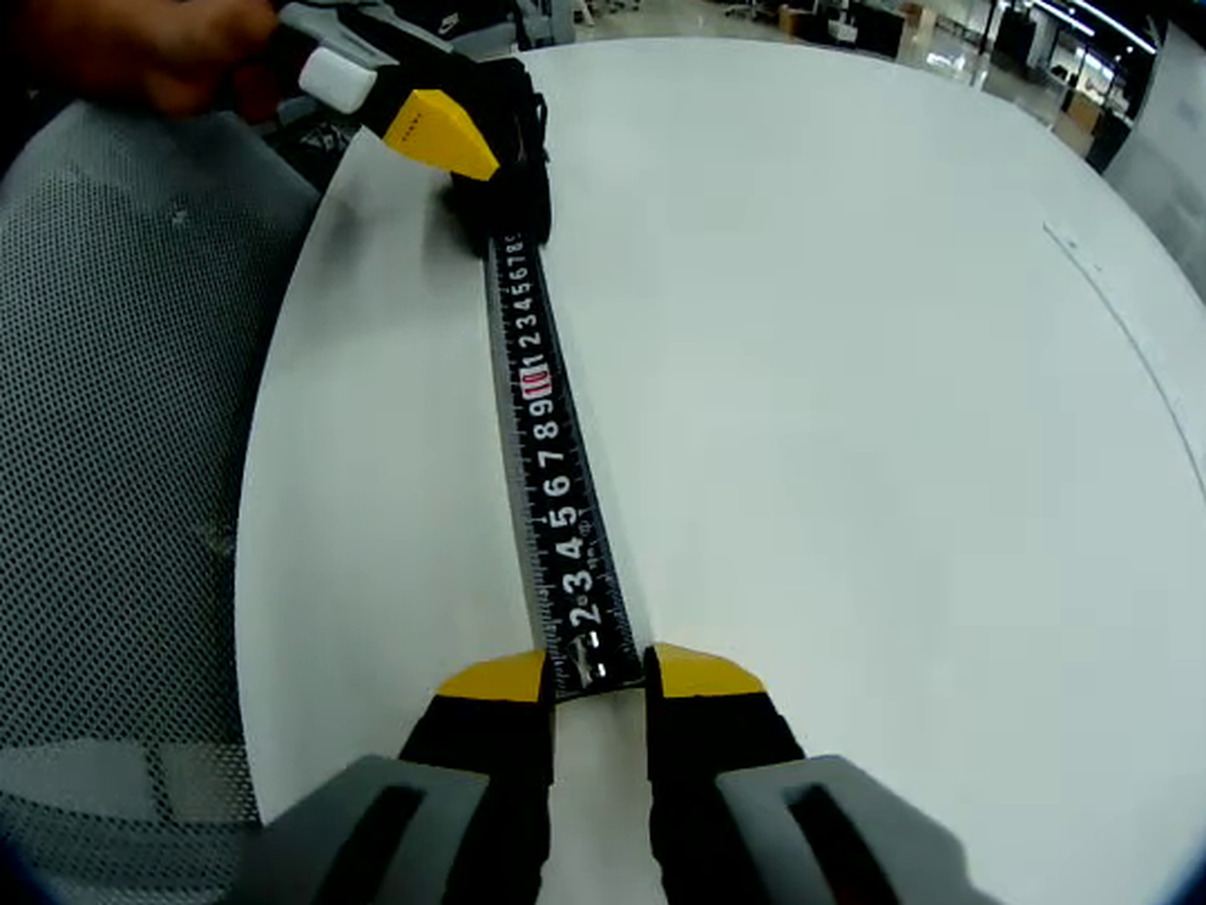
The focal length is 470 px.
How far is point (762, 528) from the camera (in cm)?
14.6
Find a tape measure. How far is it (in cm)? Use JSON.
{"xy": [575, 588], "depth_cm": 12.6}
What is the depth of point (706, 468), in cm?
15.8
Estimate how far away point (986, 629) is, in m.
0.119
